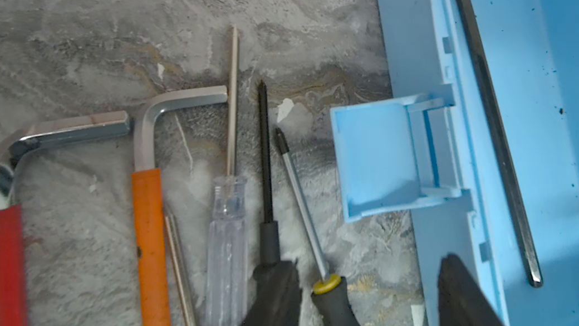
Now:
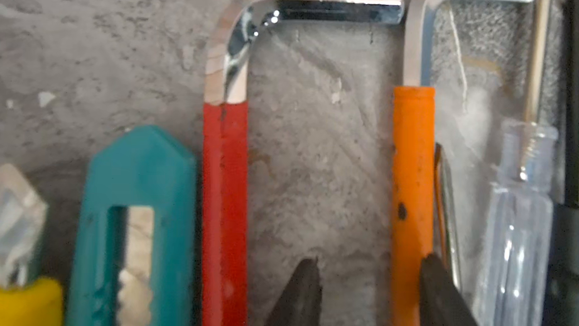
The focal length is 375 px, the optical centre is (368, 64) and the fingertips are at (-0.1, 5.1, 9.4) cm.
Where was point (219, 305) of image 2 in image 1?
out of view
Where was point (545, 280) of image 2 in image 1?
[253, 273]
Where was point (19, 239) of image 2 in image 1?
out of view
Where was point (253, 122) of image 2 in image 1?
[27, 217]
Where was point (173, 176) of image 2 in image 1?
out of view
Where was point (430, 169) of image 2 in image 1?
[157, 220]
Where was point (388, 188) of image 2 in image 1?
[135, 240]
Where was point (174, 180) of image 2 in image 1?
out of view
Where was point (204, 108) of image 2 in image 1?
out of view
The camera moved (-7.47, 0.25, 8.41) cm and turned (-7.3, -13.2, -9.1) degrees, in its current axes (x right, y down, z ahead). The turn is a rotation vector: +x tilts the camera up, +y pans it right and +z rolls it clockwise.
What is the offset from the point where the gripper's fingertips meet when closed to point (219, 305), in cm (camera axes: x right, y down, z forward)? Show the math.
Match in image 1: out of view, so can't triangulate
Estimated depth ≈ 9.1 cm
Right of the camera ≈ -3.6 cm
Down from the camera ≈ 5.5 cm
From the fingertips = (right, down, depth) − fingertips = (-3.6, 5.5, 9.1) − (-0.1, 5.1, 9.4) = (-3.5, 0.4, -0.3) cm
Would the fingertips close on that exact spot? maybe
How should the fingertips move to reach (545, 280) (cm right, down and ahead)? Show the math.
Match in image 1: (253, 273)
Lens distortion: small
Corrected for the turn = (253, 273) rotated by (7.3, 13.2, 9.1) degrees = (322, 194)
Shift in x = 322 − 545 = -223 px
Pixels from centre = 322 − 368 = -46 px
Depth = (focal length × move right − pixels from centre × move ahead) ÷ shift = (375 × (-7.47) − (-46) × 8.41) ÷ (-223) = (-2801.25 − (-386.86)) ÷ (-223) = -2414.39 ÷ (-223) = 10.8 cm
Right of the camera ≈ 5.1 cm
Down from the camera ≈ 5.8 cm
From the fingertips = (right, down, depth) − fingertips = (5.1, 5.8, 10.8) − (-0.1, 5.1, 9.4) = (5.2, 0.7, 1.4) cm
Would the fingertips close on that exact spot? no
